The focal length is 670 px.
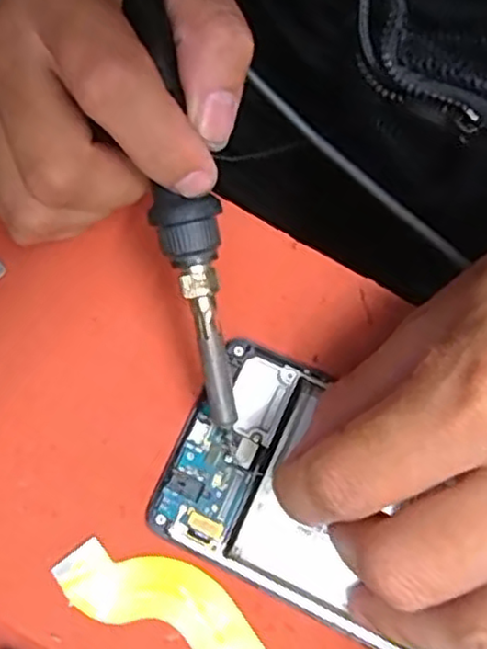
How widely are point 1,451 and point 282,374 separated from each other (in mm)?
102

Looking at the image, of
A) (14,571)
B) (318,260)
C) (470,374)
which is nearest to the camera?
(470,374)

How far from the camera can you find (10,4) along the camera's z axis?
184mm

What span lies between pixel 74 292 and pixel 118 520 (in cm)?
8.1

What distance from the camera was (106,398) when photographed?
23.6 centimetres

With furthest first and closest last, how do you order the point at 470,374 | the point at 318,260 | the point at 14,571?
the point at 318,260, the point at 14,571, the point at 470,374

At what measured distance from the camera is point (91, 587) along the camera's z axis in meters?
0.225

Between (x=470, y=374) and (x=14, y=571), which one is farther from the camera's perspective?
(x=14, y=571)

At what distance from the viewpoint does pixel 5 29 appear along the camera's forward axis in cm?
18.6

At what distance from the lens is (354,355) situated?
24.6cm

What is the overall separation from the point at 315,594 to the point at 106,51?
0.177 metres

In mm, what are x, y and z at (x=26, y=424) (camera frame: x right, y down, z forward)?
(-78, 35, 232)

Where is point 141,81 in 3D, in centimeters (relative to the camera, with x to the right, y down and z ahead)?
(-2.7, -6.4, 17.2)

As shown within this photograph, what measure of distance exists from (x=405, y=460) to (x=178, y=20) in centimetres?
14.1

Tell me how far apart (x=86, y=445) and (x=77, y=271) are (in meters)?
0.063

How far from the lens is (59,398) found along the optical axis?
23.4 centimetres

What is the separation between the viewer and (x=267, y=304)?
24.8cm

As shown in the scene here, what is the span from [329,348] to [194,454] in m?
0.061

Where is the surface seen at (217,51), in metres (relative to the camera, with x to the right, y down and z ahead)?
(-0.009, -0.082, 0.198)

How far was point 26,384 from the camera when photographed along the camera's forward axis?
23.4 cm

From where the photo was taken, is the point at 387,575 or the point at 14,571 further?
the point at 14,571

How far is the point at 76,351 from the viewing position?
0.238 meters
